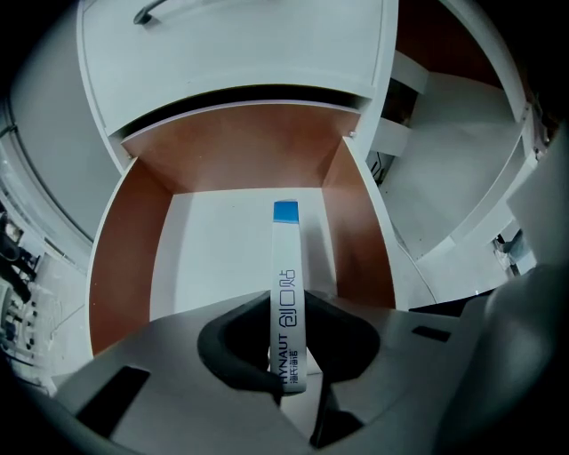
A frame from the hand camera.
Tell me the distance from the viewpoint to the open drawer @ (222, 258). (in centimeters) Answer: 17.9 cm.
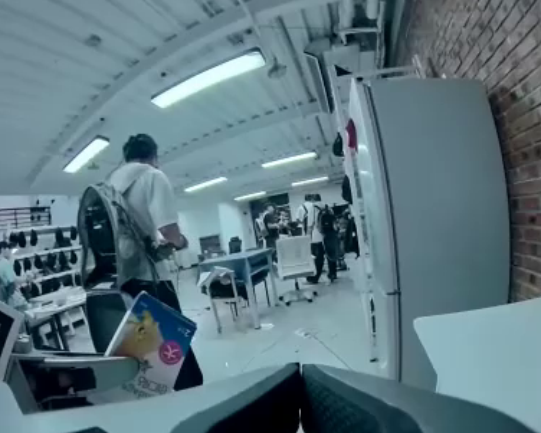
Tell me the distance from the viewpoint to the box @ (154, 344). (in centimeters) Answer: 21.5 cm.
